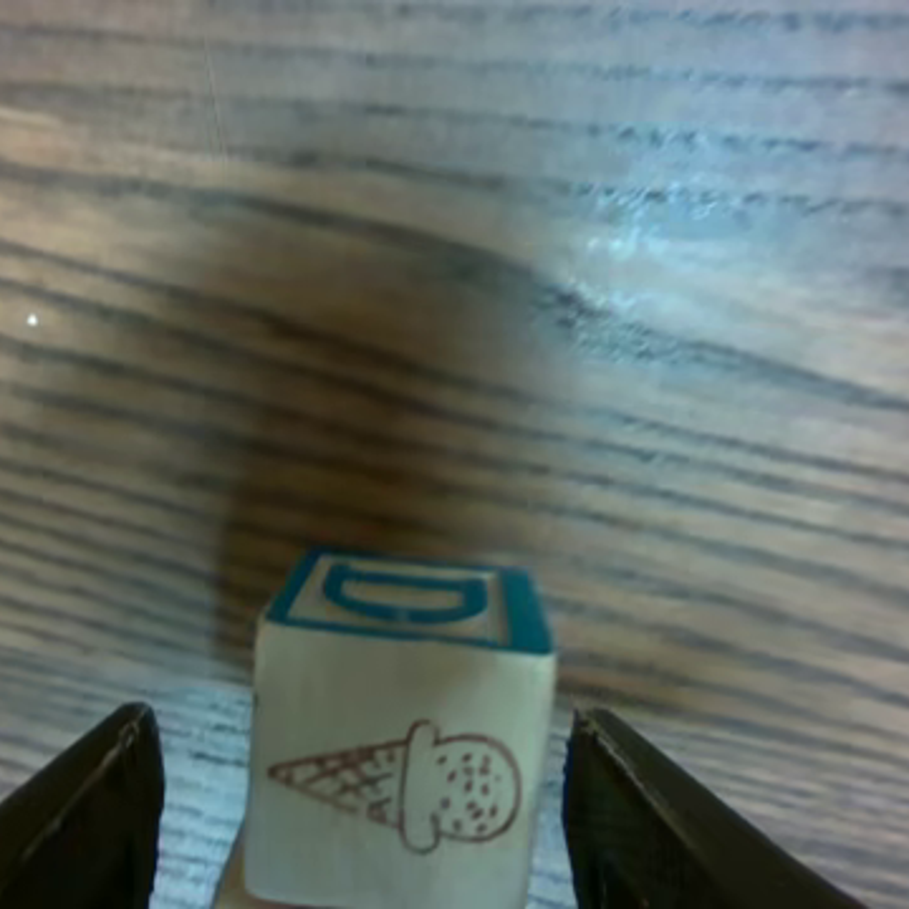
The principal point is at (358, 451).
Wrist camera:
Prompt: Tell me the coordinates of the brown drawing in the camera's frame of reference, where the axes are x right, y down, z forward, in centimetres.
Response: [0.7, 3.2, 7.8]

